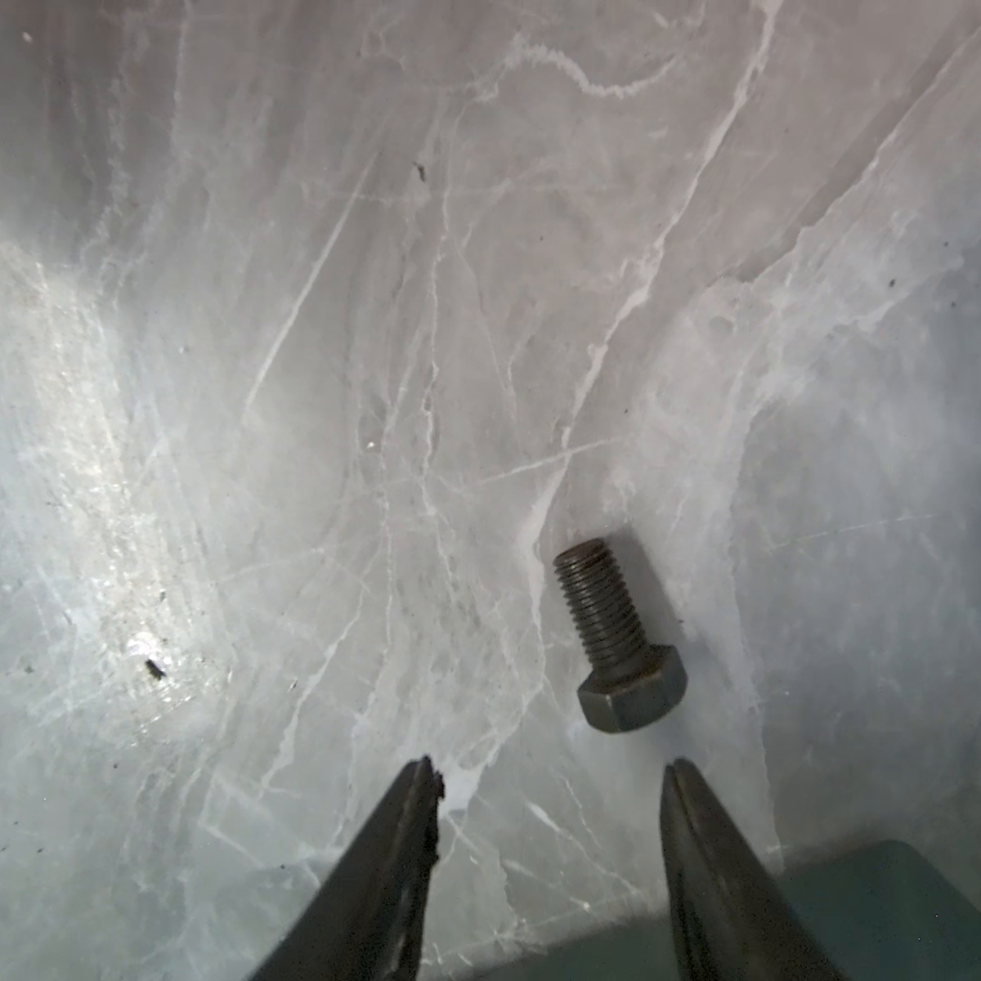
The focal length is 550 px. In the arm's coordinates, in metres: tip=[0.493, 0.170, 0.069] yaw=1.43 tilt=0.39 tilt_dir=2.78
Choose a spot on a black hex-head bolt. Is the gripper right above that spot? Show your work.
Black hex-head bolt: at (617, 647)
Going straight down, the gripper lands at: (525, 659)
Offset right in the picture ~ 0.020 m
Offset up in the picture ~ 0.010 m
Picture right, in the arm's axes = (cos(yaw), sin(yaw)) = (cos(1.43), sin(1.43)) = (0.140, 0.990)
Picture up, in the arm's axes = (-sin(yaw), cos(yaw)) = (-0.990, 0.140)
Move = offset right * picture right + offset up * picture up = 0.020 * (0.140, 0.990) + 0.010 * (-0.990, 0.140) = (-0.007, 0.021) m
New position = tip + move = (0.493, 0.170) + (-0.007, 0.021) = (0.486, 0.191) m
Distance to move = sqrt((-0.007)**2 + 0.021**2) = 0.022 m
Lined up (within 0.02 m)? 0.022 >= 0.02, so no
